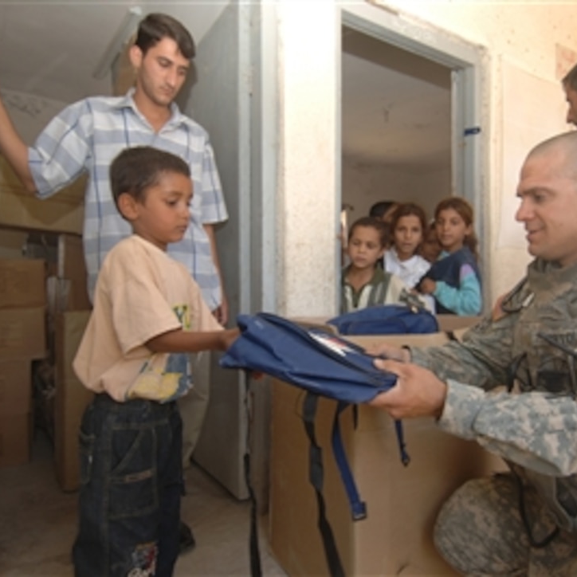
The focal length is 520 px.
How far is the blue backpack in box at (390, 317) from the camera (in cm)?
173.3
